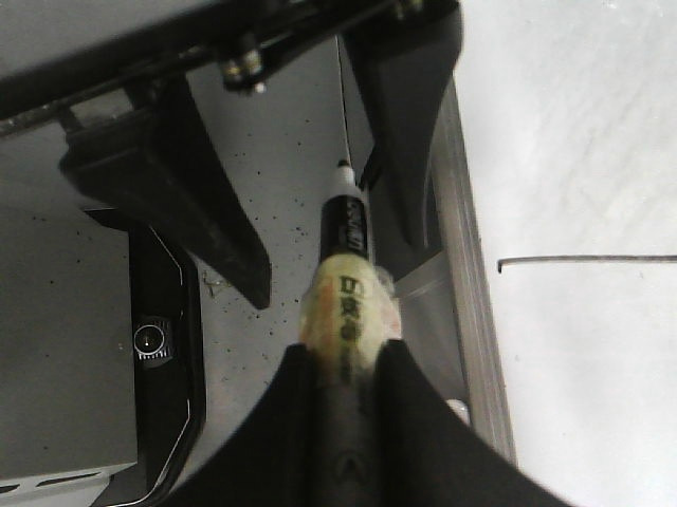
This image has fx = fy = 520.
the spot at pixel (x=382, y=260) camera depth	60.7 cm
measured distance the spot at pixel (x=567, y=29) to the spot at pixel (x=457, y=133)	7.0 cm
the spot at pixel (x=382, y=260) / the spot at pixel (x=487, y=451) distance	53.5 cm
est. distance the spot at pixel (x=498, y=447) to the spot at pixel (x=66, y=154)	22.4 cm
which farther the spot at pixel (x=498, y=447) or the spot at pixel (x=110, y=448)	the spot at pixel (x=110, y=448)
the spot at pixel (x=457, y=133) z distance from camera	28.1 cm
